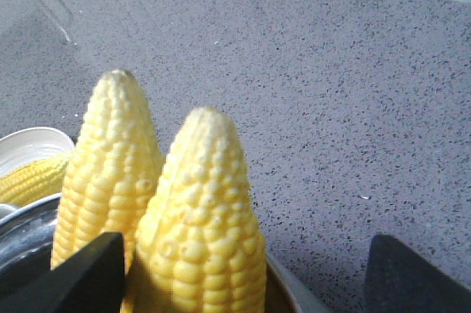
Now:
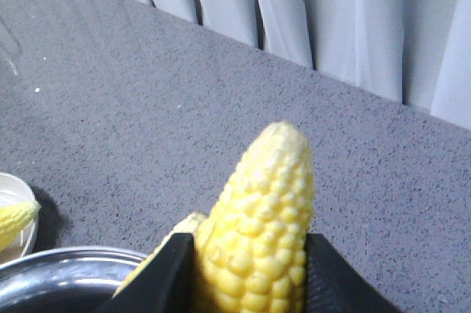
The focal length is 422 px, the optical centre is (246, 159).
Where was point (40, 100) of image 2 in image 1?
[79, 53]
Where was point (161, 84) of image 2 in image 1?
[196, 21]
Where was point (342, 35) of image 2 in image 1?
out of view
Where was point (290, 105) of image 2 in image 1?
[339, 24]
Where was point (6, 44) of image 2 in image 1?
[45, 3]
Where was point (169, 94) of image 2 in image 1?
[206, 31]
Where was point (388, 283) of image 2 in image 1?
[469, 215]
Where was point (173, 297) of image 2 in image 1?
on the gripper
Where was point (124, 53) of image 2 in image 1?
out of view
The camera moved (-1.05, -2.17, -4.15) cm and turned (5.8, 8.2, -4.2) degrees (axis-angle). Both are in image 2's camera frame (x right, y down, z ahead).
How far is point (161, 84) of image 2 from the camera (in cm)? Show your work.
Match in image 1: (196, 21)
Lens distortion: small
With the camera's turn undone = (196, 21) rotated by (-5.8, -8.2, 4.2) degrees = (144, 59)
Disparity in y = 59 − 84 = -25 px
Pixels from centre = 59 − 159 = -100 px
Depth = (focal length × move down − pixels from centre × move ahead) ÷ disparity = (422 × (-2.17) − (-100) × (-4.15)) ÷ (-25) = (-915.74 − 415) ÷ (-25) = -1330.74 ÷ (-25) = 53.2 cm
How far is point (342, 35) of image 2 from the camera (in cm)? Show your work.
Match in image 1: out of view, so can't triangulate
Depth by eye ≈ 44.4 cm
